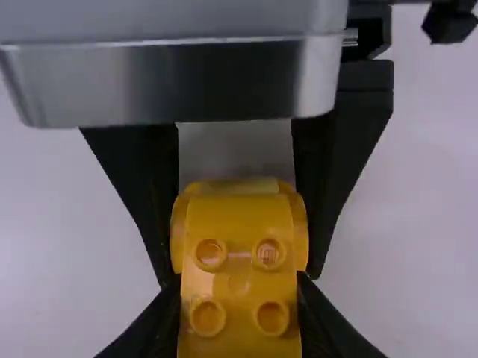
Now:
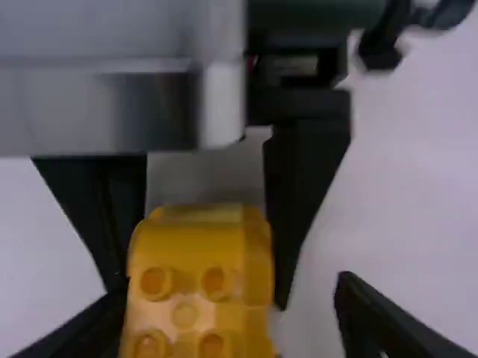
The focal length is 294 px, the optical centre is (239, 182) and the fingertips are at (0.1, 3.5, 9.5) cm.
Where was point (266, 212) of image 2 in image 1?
[295, 187]
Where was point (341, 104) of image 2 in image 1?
[385, 76]
